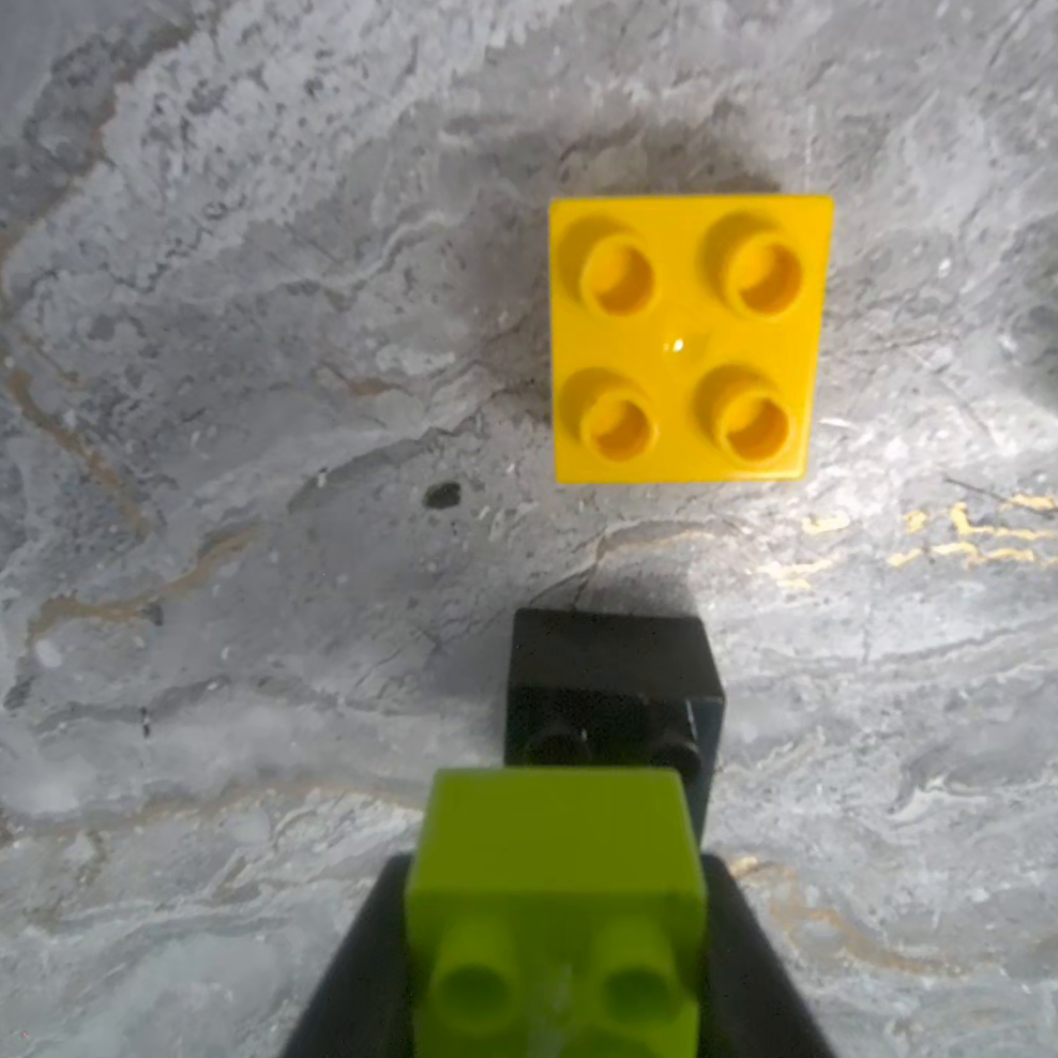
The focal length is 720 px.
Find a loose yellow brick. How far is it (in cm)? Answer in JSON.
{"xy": [685, 338], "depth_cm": 8.5}
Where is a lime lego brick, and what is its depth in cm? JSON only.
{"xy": [557, 954], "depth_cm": 7.5}
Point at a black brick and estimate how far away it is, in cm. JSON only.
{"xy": [610, 703], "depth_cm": 10.6}
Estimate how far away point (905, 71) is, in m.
0.092
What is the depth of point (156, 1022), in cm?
15.7
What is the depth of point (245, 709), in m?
0.128
